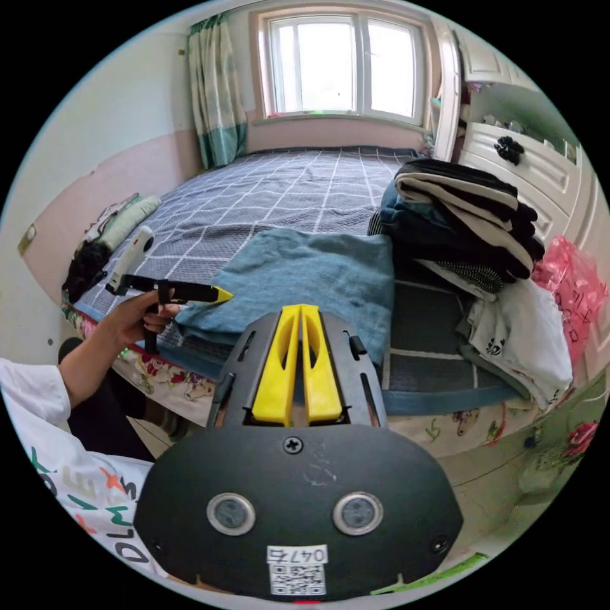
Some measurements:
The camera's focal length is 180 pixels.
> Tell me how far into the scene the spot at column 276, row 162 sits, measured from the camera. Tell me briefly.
40.5 inches, roughly.
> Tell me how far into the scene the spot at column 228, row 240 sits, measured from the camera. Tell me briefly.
17.2 inches, roughly.
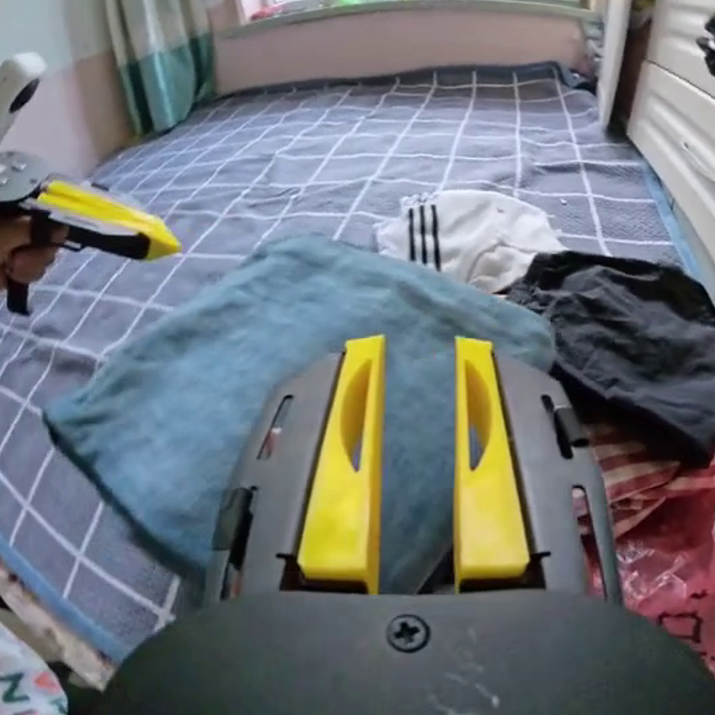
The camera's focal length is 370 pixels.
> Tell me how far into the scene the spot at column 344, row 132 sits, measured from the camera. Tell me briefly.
42.0 inches, roughly.
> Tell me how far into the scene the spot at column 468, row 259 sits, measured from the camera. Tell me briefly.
18.5 inches, roughly.
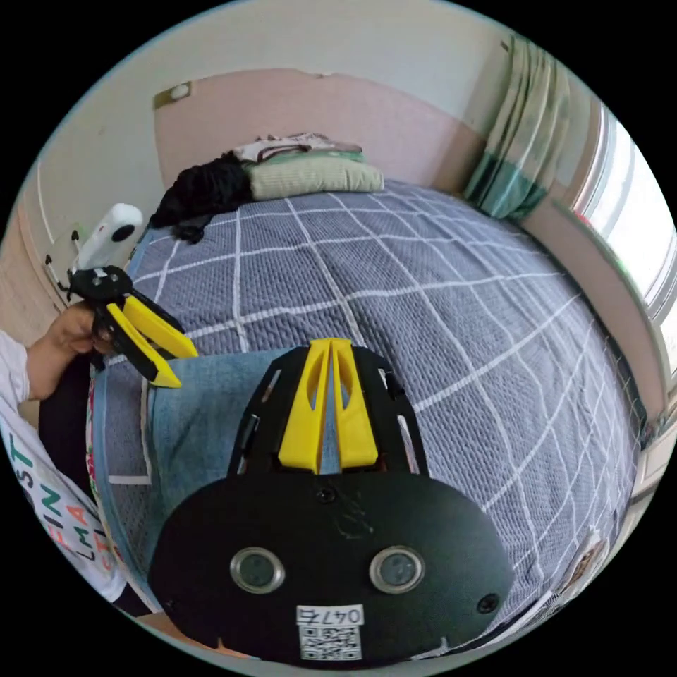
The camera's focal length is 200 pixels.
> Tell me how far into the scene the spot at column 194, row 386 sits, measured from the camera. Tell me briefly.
6.8 inches, roughly.
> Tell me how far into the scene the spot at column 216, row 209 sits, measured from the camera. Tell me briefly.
15.0 inches, roughly.
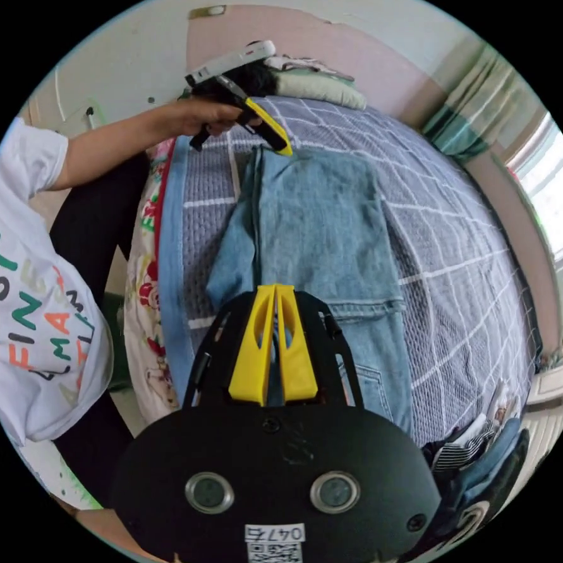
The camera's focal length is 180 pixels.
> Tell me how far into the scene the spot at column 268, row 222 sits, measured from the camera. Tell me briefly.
8.6 inches, roughly.
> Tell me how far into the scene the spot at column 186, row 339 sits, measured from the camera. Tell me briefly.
6.8 inches, roughly.
